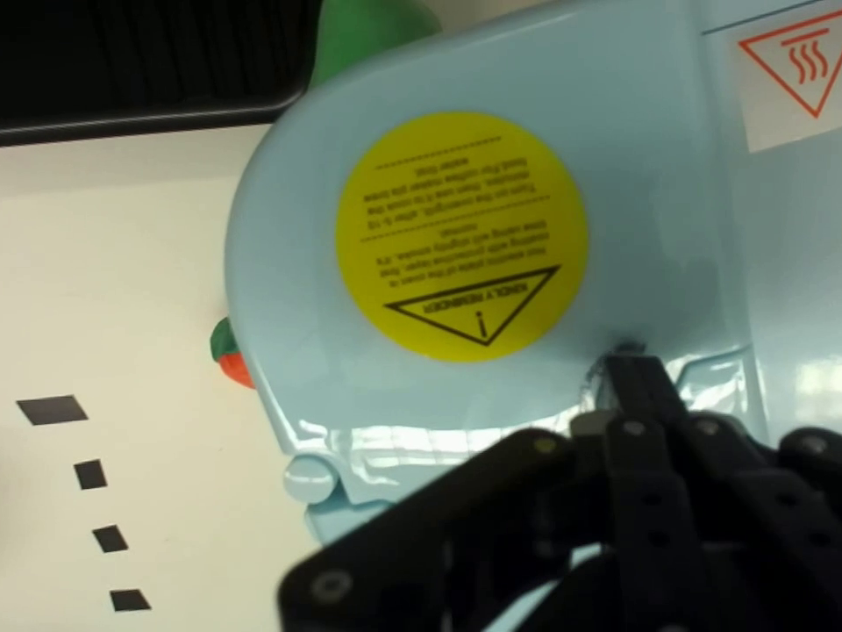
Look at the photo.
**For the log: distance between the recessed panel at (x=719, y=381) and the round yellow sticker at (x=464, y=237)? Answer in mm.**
81 mm

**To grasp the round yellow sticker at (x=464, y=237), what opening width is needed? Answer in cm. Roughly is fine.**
6 cm

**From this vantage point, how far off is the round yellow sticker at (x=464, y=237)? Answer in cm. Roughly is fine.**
16 cm

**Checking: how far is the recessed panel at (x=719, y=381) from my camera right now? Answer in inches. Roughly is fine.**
7 in

